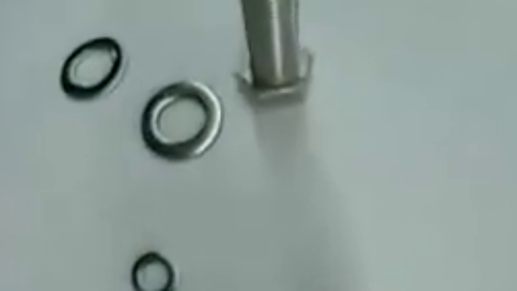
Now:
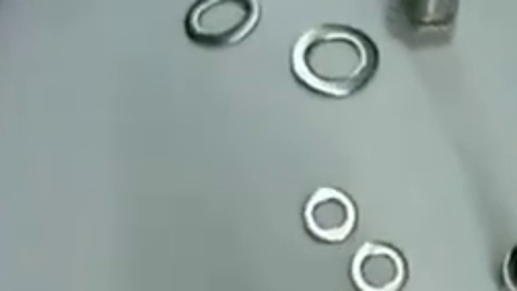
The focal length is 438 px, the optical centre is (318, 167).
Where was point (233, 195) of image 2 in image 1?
[82, 249]
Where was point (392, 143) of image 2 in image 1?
[220, 211]
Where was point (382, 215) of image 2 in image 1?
[200, 281]
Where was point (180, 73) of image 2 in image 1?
[51, 124]
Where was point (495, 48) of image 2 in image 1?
[350, 109]
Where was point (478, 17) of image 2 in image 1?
[341, 72]
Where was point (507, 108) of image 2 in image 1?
[347, 178]
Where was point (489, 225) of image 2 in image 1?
out of view
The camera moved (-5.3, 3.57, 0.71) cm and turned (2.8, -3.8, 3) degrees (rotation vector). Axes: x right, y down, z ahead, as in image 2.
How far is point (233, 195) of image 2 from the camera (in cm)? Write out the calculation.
In image 1: (82, 249)
Lens distortion: too large to triangulate
Estimated depth ≈ 15.4 cm
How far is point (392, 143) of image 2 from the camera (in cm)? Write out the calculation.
In image 1: (220, 211)
Lens distortion: small
With the camera's turn undone = (220, 211) rotated by (-2.8, 3.8, -3) degrees = (253, 236)
Shift in x = 253 - 392 = -139 px
Pixels from centre = 253 - 318 = -65 px
Depth = (focal length * move right - pixels from centre * move ahead) / shift = (438 * (-5.3) - (-65) * 0.71) / (-139) = (-2321.4 - (-46.15)) / (-139) = -2275.25 / (-139) = 16.4 cm
